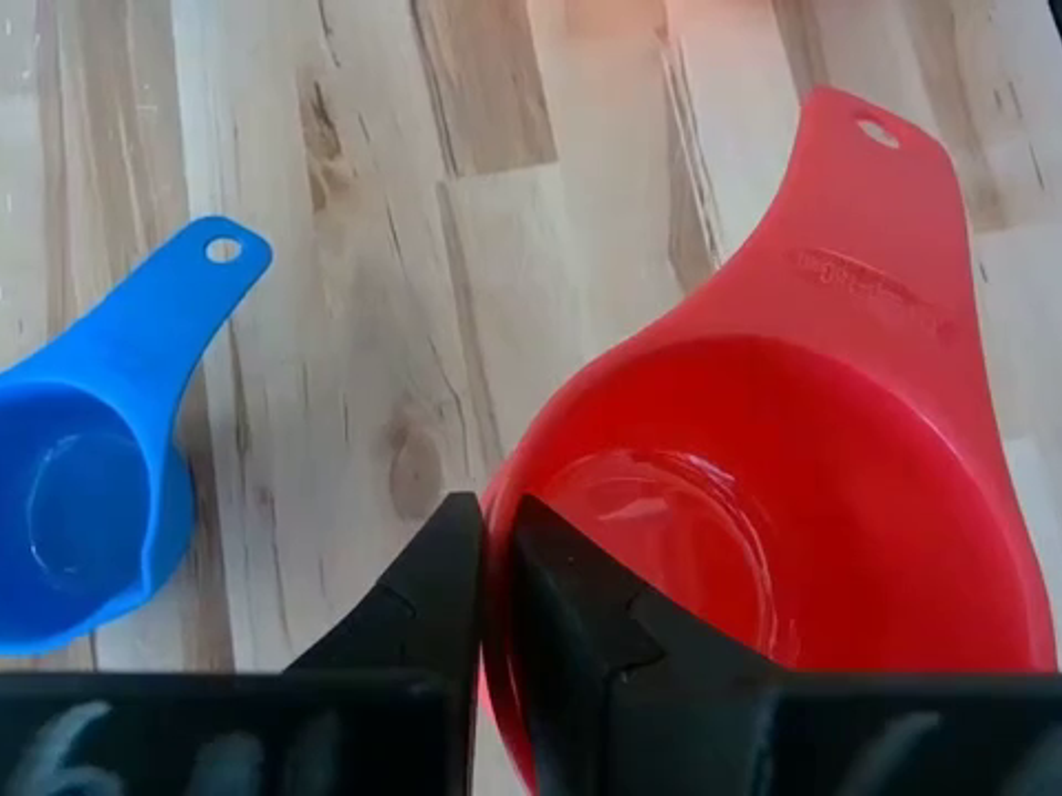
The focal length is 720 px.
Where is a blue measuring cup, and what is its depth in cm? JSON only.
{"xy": [43, 487], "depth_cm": 23.6}
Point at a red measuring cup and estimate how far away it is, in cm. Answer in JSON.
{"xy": [762, 452], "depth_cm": 12.2}
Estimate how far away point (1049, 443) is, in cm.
22.8
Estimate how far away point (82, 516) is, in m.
0.236
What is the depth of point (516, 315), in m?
0.245
